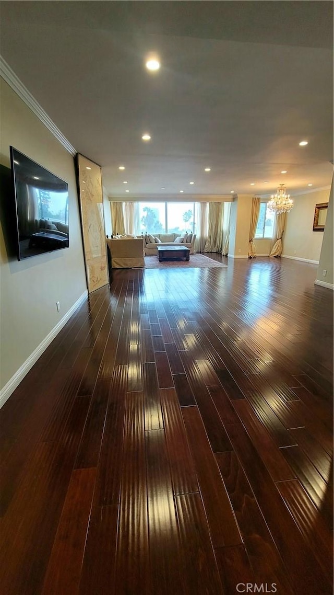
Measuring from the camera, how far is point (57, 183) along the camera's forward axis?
2.63 meters

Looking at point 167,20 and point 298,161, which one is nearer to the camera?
point 167,20

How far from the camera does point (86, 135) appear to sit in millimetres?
3193

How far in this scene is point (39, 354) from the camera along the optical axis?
233 centimetres

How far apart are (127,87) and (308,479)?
10.4ft

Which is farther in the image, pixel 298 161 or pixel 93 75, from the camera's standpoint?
pixel 298 161

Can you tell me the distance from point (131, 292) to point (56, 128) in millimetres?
2754

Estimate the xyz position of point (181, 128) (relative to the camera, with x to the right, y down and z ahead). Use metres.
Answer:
(0.19, -2.21, 3.03)

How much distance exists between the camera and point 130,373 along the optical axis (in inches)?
81.0

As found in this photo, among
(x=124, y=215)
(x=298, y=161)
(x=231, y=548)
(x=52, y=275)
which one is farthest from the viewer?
(x=124, y=215)

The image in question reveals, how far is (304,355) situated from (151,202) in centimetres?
922

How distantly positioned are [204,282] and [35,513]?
4.80 meters

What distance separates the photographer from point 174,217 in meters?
11.5

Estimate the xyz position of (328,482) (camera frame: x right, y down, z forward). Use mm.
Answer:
(824, 941, 1180)

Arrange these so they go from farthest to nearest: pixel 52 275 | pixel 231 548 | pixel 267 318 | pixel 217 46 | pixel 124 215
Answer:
pixel 124 215 → pixel 267 318 → pixel 52 275 → pixel 217 46 → pixel 231 548

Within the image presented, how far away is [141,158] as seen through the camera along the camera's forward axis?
4359 mm

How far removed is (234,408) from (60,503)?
1.14 m

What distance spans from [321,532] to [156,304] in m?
3.12

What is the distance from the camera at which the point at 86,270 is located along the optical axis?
445 cm

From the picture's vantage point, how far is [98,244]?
493 centimetres

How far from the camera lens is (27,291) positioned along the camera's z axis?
2133mm

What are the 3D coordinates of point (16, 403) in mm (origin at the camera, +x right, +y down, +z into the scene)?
(-1113, 784, 1716)

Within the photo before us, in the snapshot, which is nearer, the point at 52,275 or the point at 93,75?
the point at 93,75
